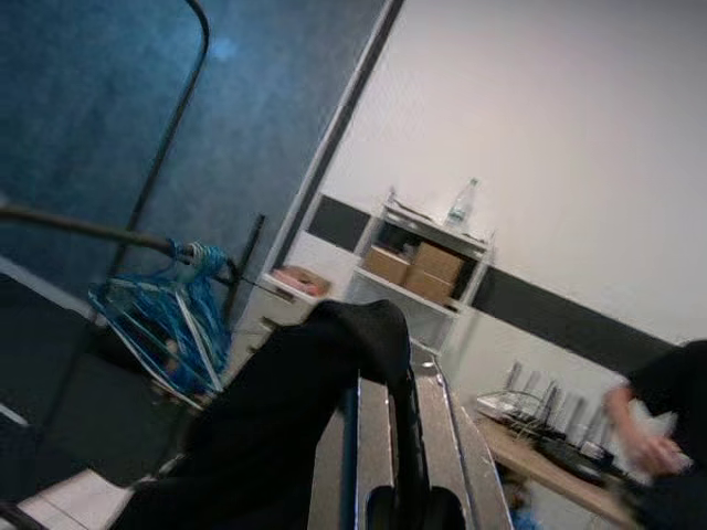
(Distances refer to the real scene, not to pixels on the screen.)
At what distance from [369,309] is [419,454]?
44 millimetres

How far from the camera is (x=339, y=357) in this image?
0.335 feet

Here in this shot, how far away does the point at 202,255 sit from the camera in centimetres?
71.8

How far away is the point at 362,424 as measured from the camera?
3.03 inches

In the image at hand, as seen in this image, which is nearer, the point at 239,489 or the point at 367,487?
the point at 367,487

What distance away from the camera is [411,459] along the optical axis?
7.5cm

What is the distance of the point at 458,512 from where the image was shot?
7.0 centimetres

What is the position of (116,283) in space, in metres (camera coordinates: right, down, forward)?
(-0.431, 0.034, 0.795)

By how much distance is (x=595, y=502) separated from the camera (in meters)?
1.135

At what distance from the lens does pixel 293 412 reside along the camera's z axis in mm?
109

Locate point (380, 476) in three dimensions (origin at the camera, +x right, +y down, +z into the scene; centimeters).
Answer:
(0.3, 3.3, 6.9)

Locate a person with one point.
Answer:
[663,432]

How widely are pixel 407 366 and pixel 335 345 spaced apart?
0.017m

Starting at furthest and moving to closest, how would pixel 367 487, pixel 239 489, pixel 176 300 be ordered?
pixel 176 300 > pixel 239 489 > pixel 367 487

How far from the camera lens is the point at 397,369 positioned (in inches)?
3.73

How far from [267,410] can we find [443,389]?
0.153 feet
